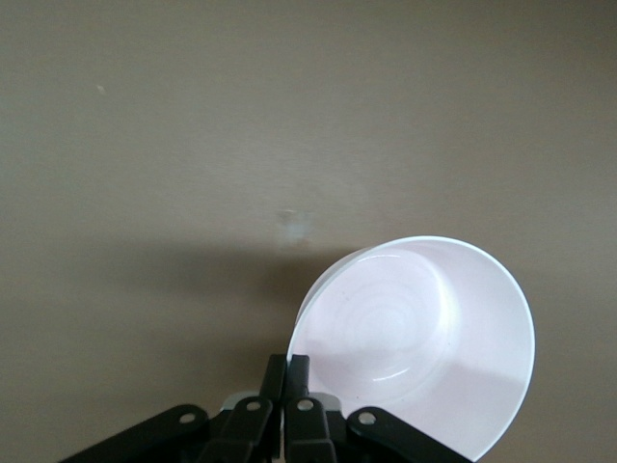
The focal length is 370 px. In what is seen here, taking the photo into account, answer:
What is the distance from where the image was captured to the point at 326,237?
26.5cm

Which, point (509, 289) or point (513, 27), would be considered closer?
point (509, 289)

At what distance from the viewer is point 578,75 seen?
27.4 centimetres

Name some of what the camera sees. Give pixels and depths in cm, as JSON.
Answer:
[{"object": "pink bowl", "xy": [424, 339], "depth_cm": 20.4}]

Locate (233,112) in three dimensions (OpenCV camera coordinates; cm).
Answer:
(-5.3, -8.5, 25.6)

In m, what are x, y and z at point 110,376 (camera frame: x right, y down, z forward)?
(-0.140, 0.098, 0.258)

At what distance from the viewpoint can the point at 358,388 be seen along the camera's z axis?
20.0cm

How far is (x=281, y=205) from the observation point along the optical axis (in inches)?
10.31

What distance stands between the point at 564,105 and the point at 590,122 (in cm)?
2.4

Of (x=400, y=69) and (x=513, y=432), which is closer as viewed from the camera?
(x=400, y=69)

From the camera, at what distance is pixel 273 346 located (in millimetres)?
266

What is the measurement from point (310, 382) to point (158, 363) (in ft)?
0.42

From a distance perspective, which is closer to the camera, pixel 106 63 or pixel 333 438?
pixel 333 438

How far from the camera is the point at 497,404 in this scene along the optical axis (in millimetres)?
170

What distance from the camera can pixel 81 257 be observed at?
25.3cm

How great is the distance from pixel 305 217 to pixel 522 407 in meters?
0.22

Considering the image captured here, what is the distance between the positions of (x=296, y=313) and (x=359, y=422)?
0.528 feet

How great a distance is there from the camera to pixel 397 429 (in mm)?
104
